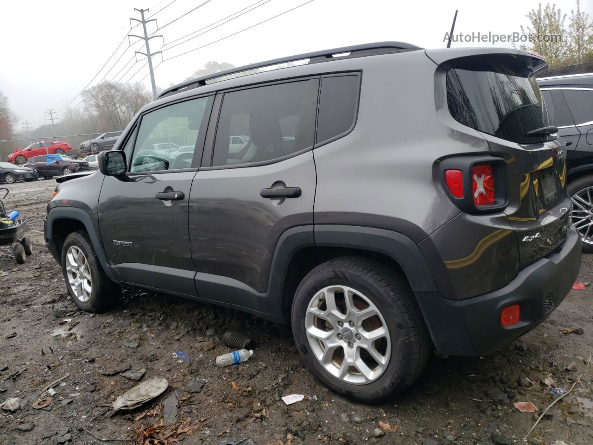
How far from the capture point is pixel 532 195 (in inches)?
90.5

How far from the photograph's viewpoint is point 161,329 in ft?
12.4

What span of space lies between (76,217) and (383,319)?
123 inches

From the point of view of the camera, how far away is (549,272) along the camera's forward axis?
88.5 inches

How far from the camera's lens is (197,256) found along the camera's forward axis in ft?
10.2

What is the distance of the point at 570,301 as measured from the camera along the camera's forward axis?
382 centimetres

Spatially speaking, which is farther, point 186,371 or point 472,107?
point 186,371

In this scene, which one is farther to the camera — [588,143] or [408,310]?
[588,143]

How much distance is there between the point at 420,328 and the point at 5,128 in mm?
71728

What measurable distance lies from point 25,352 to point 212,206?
209 cm

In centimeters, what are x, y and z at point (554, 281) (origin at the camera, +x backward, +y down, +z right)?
(-229, 30, 134)

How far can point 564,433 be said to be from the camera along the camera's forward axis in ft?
7.23

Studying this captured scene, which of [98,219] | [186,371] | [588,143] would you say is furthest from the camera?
[588,143]

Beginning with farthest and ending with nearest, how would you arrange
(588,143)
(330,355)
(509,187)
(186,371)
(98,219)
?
(588,143) → (98,219) → (186,371) → (330,355) → (509,187)

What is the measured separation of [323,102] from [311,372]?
5.37 feet

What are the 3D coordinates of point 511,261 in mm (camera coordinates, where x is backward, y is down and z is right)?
(-2107, 187, 1026)

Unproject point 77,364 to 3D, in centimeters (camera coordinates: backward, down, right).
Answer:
(-329, 106, -163)

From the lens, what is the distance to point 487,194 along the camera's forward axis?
2.10m

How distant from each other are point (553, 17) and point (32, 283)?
3004cm

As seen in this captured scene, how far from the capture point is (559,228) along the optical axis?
2502 millimetres

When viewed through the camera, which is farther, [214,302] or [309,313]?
[214,302]

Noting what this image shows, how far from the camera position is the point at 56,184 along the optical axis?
67.2ft

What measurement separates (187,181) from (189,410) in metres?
1.53
